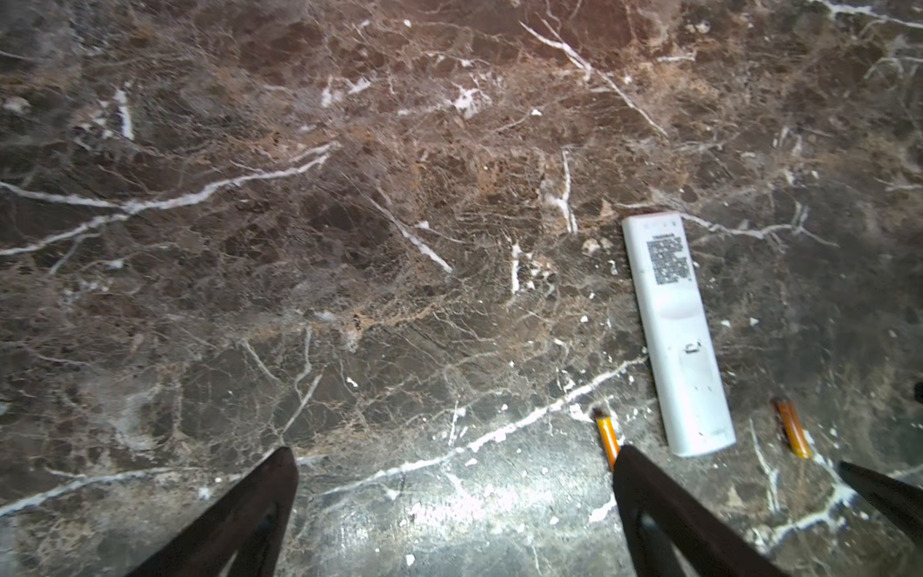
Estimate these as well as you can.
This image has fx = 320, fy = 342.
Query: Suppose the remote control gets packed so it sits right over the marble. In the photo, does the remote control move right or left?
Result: left
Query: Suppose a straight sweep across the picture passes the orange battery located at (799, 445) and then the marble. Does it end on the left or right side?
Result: left
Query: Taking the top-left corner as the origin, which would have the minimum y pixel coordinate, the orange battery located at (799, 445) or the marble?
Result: the marble
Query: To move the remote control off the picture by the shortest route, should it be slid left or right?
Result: right
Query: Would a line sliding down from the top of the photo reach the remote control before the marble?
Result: no
